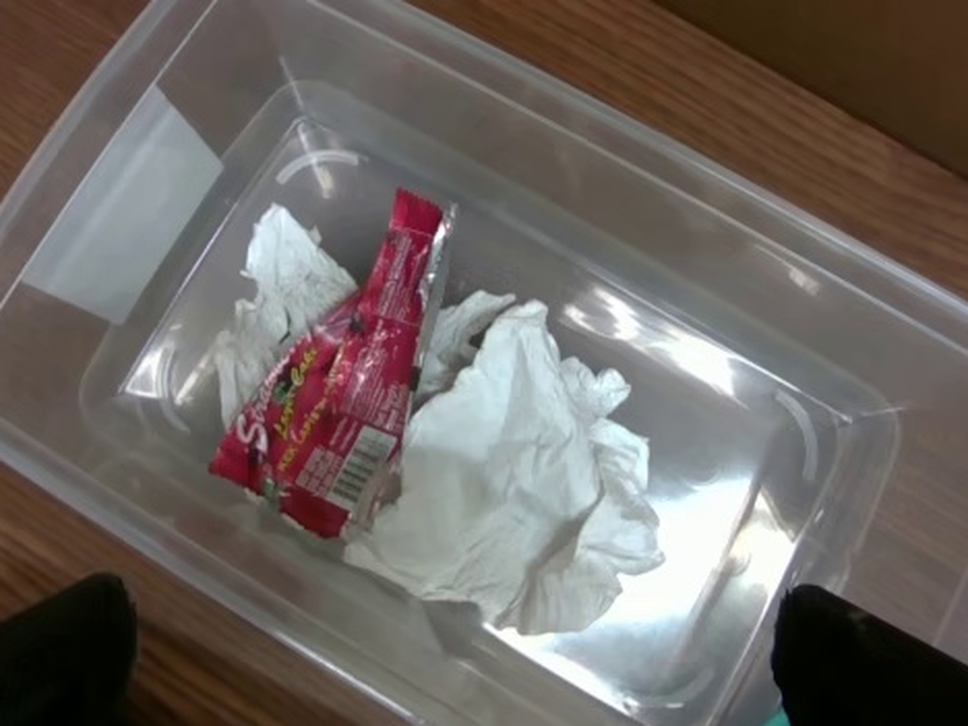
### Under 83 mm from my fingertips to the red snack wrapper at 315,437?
Nope.

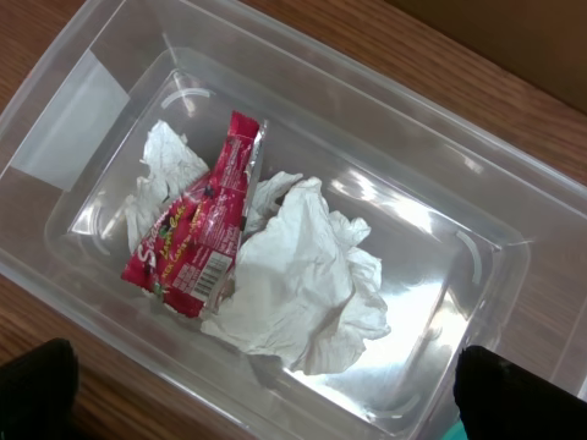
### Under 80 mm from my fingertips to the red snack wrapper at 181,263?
Nope.

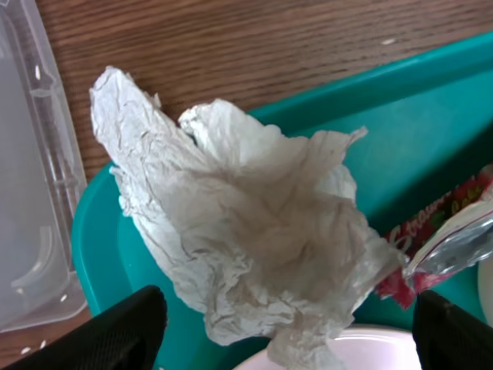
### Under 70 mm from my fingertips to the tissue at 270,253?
Yep.

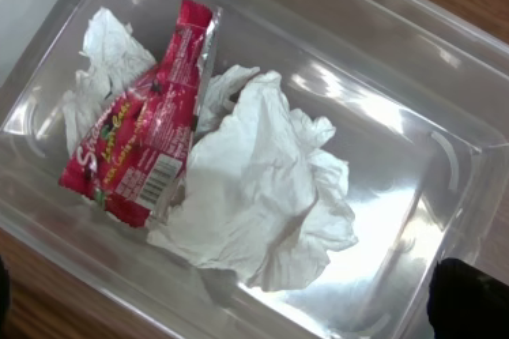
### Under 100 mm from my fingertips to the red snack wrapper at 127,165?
Nope.

